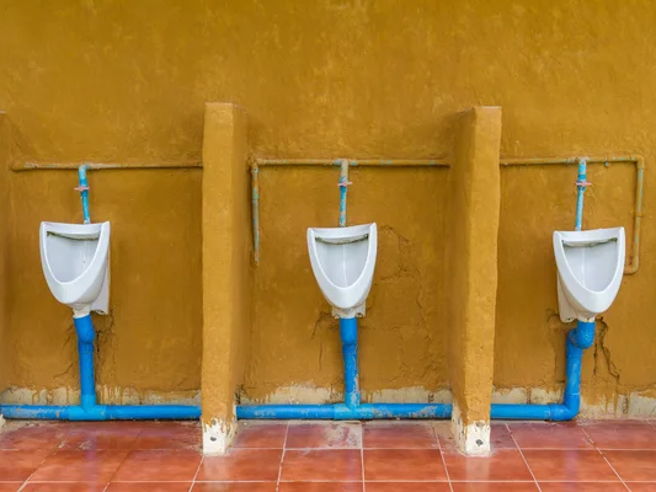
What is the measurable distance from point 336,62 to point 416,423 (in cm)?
175

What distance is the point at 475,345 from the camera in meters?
3.25

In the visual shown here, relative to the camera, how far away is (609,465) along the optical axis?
10.5ft

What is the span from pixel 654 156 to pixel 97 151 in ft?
8.52

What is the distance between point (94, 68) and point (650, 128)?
2595 millimetres

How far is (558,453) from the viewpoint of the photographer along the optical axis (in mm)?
3321

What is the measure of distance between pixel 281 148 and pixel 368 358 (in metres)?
1.10

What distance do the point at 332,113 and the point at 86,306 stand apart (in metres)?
1.44

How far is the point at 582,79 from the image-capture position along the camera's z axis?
3.53 metres

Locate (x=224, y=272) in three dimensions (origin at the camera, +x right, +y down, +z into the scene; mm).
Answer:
(-434, 111, 3199)

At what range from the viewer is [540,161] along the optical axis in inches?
139

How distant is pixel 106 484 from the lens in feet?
9.94

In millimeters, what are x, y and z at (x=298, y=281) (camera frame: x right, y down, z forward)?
(-142, 169, 3666)

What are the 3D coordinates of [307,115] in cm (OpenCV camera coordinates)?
(-10, -61, 357)

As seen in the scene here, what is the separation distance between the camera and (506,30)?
351 centimetres

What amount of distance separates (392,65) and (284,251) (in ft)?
3.29

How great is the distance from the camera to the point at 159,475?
3104 millimetres

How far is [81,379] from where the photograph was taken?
3638mm
